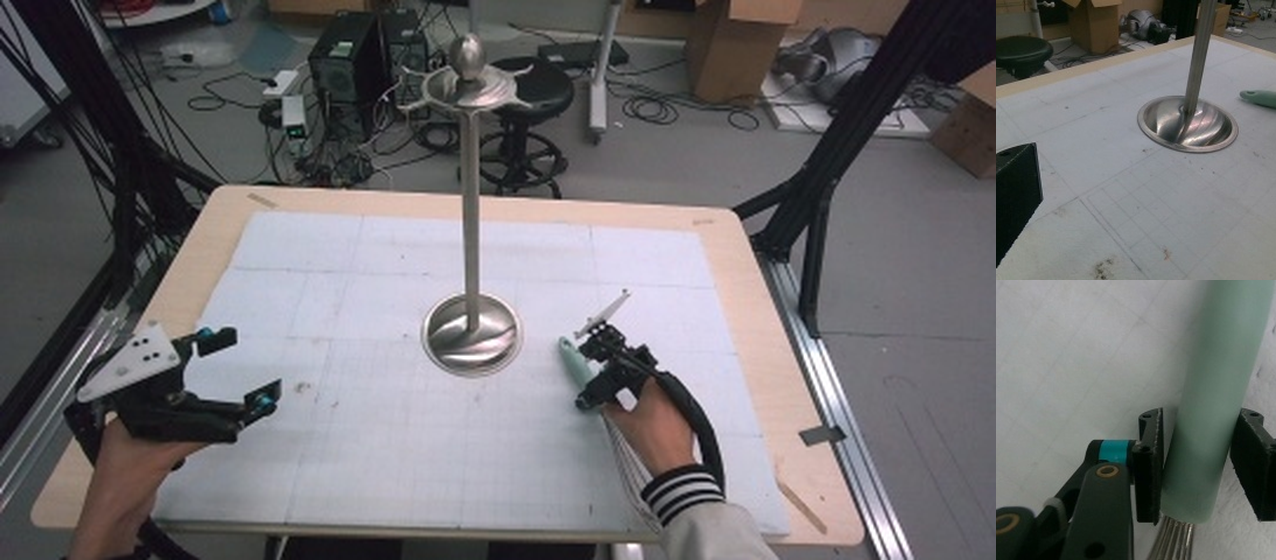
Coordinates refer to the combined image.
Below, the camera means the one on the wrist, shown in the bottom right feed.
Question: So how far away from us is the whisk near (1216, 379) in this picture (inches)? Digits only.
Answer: 3.1

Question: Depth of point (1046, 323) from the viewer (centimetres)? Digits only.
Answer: 11.5

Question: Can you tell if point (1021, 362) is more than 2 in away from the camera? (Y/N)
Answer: Y

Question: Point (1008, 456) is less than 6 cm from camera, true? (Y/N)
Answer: N

